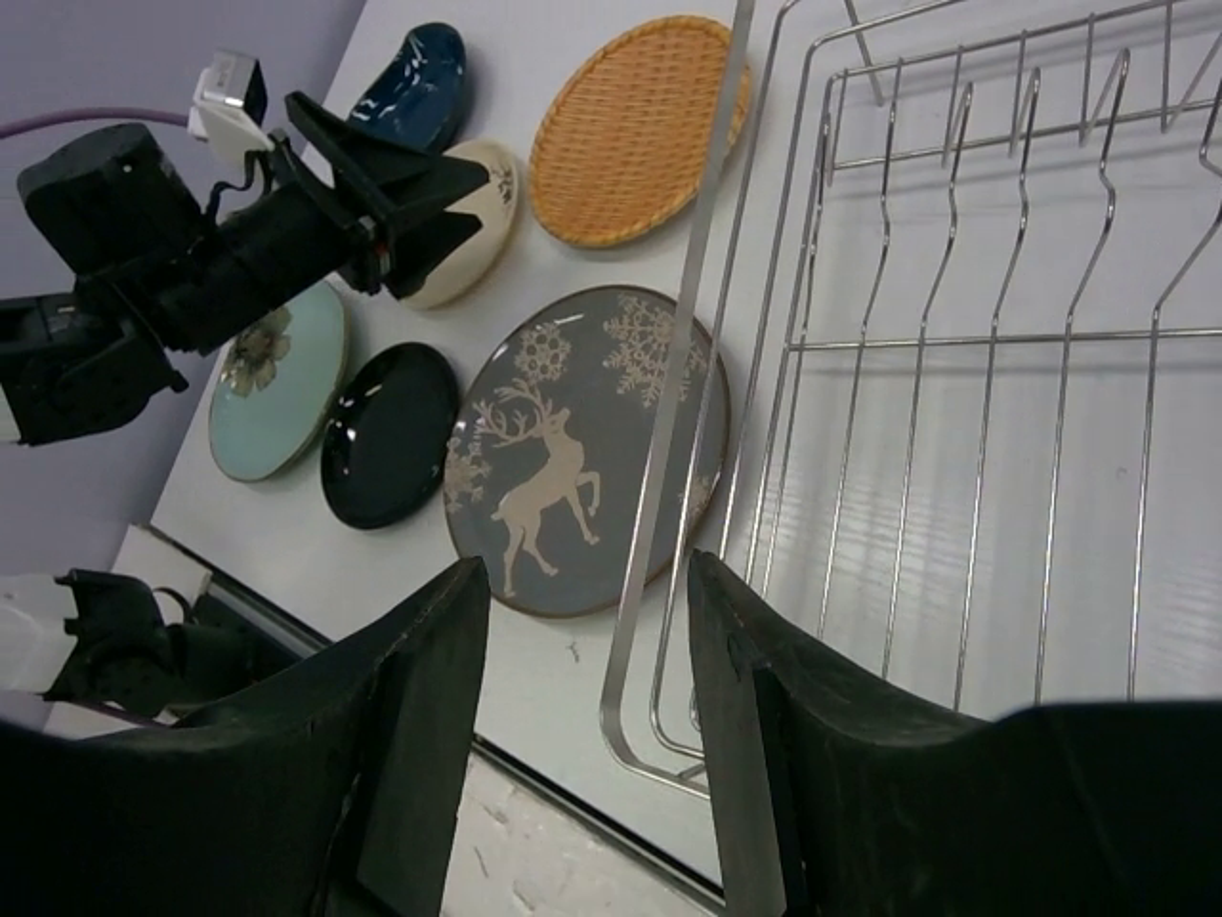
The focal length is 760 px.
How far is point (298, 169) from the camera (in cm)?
43.9
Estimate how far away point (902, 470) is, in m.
0.372
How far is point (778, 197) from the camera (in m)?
0.457
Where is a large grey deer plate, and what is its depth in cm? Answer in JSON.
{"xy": [548, 444], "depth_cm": 49.4}
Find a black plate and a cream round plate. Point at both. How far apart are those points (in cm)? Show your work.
Black plate: at (392, 415), depth ~ 59.3 cm
Cream round plate: at (493, 201), depth ~ 60.2 cm
Difference in the image plane ~ 18.8 cm
Depth difference = 60.2 - 59.3 = 0.9 cm
Straight-line distance = sqrt(difference in the image plane**2 + depth difference**2) = sqrt(18.8**2 + 0.9**2) = 18.8 cm
